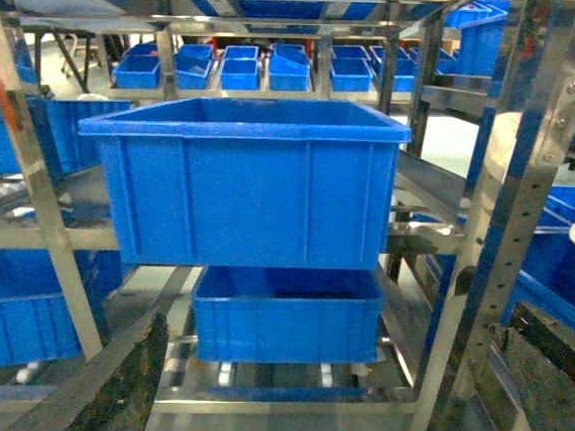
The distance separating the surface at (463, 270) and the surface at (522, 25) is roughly 37.4 cm.
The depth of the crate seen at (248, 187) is 45.2 cm.
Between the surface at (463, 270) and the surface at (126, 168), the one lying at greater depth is the surface at (463, 270).
